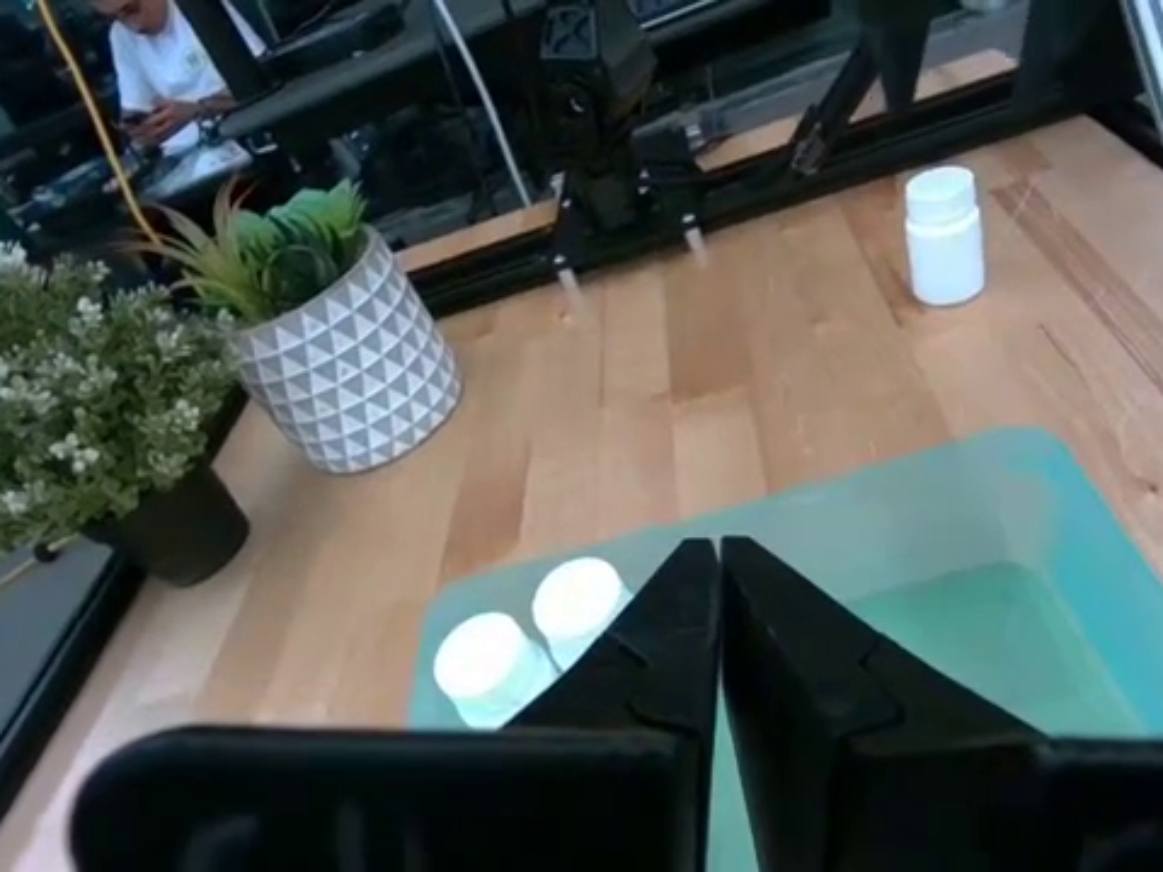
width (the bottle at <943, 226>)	4.0 centimeters
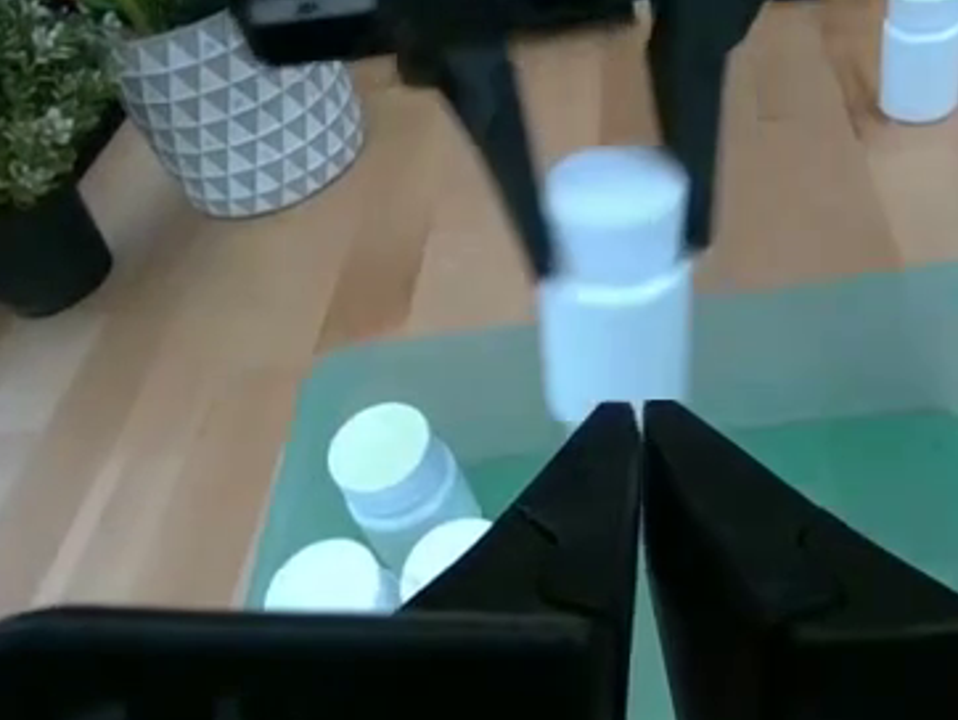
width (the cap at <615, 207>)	3.4 centimeters
